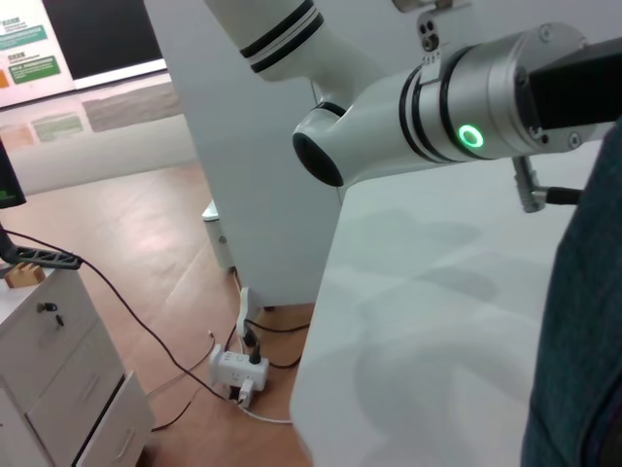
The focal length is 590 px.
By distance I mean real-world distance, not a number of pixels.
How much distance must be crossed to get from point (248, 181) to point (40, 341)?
0.633 m

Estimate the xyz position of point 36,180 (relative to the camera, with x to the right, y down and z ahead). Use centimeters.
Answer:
(-161.0, -32.2, 340.5)

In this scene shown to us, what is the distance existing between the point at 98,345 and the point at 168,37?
0.712 m

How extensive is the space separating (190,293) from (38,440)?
974mm

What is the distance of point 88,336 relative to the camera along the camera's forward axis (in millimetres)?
1258

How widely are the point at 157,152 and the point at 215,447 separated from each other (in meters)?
2.360

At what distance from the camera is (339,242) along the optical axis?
54.2 cm

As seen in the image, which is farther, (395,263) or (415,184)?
(415,184)

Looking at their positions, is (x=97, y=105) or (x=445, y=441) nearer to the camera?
(x=445, y=441)

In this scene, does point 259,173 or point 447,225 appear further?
point 259,173

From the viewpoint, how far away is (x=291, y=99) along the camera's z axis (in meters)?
1.380

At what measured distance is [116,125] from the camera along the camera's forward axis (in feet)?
12.824

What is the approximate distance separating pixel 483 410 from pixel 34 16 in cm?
452.2

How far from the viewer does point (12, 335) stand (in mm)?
1031

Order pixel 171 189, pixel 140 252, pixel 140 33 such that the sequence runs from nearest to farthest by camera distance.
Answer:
pixel 140 252 → pixel 171 189 → pixel 140 33

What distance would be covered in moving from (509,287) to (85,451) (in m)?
1.048

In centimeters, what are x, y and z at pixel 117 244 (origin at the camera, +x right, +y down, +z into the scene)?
(-85.6, 3.5, 252.8)

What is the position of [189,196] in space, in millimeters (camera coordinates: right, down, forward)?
(-631, -199, 2899)

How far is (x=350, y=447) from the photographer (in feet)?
1.061

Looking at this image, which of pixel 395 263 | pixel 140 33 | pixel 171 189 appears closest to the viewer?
pixel 395 263

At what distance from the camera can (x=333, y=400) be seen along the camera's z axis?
35.9 centimetres

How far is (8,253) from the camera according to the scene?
1155 millimetres

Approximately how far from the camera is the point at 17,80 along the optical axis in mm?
4337
